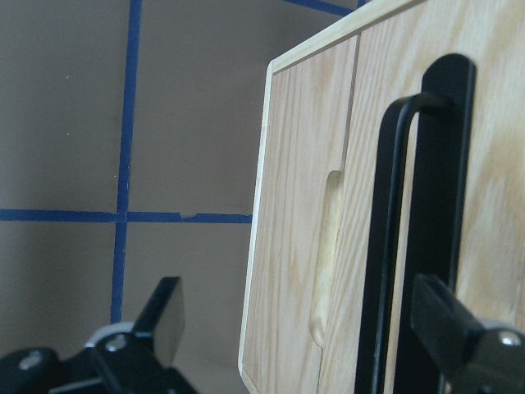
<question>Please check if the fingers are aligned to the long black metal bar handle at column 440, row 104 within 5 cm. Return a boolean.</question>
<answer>false</answer>
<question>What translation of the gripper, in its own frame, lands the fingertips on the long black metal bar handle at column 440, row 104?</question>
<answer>6.1 cm right, then 7.5 cm up, then 2.2 cm forward</answer>
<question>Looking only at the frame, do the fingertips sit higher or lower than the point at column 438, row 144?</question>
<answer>lower</answer>
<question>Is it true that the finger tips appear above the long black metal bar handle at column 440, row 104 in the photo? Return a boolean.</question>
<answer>false</answer>
